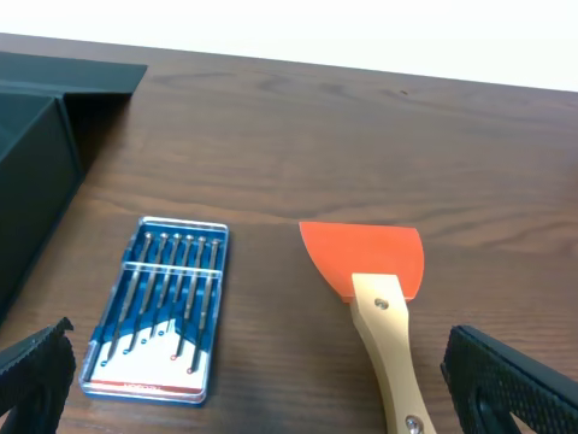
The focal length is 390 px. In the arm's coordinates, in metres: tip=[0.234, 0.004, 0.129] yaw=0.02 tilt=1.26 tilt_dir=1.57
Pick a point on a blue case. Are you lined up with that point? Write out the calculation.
Blue case: at (160, 306)
Going straight down, the gripper lands: below the image
Gap right in the image ≈ -0.056 m
Gap up in the image ≈ 0.106 m
Image right, in the arm's axes = (cos(yaw), sin(yaw)) = (cos(0.02), sin(0.02)) = (1.000, 0.020)
Image up, in the arm's axes = (-sin(yaw), cos(yaw)) = (-0.020, 1.000)
Move = gap right * image right + gap up * image up = -0.056 * (1.000, 0.020) + 0.106 * (-0.020, 1.000) = (-0.058, 0.105) m
New position = tip + move = (0.234, 0.004) + (-0.058, 0.105) = (0.176, 0.109) m
Distance to move = sqrt((-0.058)^2 + 0.105^2) = 0.120 m
Lined up (within 0.02 m)? 0.120 >= 0.02, so no
